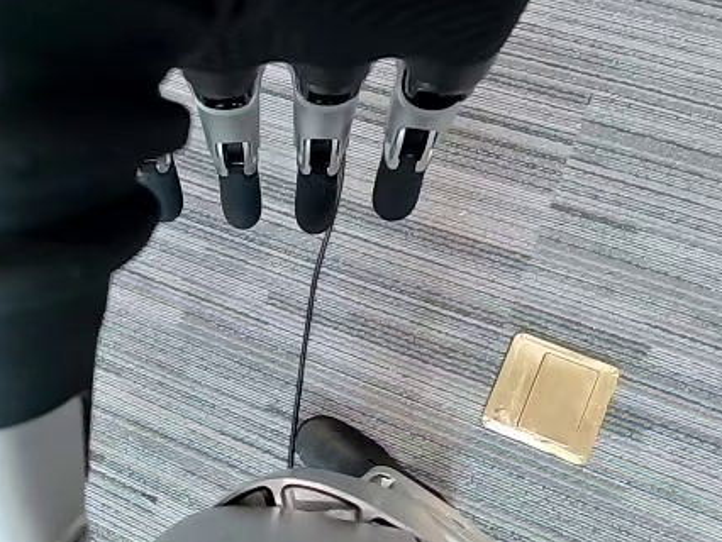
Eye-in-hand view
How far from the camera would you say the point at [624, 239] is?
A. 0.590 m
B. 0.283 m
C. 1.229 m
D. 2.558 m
A.
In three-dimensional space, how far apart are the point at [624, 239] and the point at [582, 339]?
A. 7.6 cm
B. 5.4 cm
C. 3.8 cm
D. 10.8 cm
D.
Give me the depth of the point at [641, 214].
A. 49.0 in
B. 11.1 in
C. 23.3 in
C.
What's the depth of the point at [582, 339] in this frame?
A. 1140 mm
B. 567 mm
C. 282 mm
B.
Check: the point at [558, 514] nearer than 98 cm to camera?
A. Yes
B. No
A.
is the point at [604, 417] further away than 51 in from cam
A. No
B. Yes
A.
